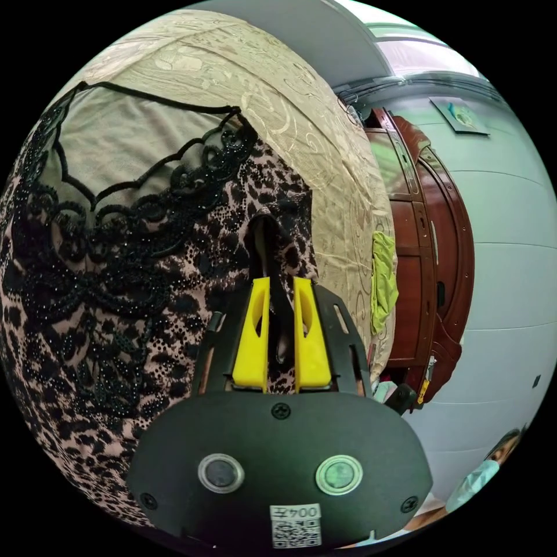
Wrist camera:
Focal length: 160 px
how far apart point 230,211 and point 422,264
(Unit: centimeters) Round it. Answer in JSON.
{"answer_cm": 117}
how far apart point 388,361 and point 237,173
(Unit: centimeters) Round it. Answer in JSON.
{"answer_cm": 124}
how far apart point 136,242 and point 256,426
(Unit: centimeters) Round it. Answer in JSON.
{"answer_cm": 16}
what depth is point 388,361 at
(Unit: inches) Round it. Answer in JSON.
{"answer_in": 35}
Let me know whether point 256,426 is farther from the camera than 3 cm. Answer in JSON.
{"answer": true}
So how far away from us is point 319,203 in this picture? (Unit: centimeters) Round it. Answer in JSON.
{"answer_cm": 34}
